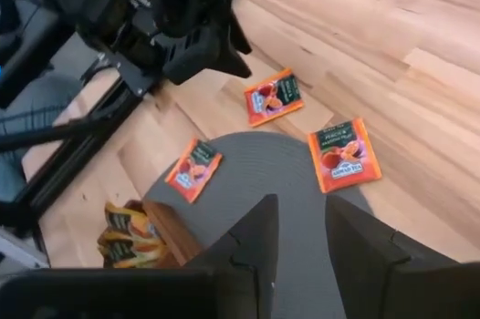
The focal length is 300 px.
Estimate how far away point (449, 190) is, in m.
0.28
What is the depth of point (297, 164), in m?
0.35
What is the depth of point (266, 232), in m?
0.07
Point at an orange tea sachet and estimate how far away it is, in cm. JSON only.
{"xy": [339, 145], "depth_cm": 33.3}
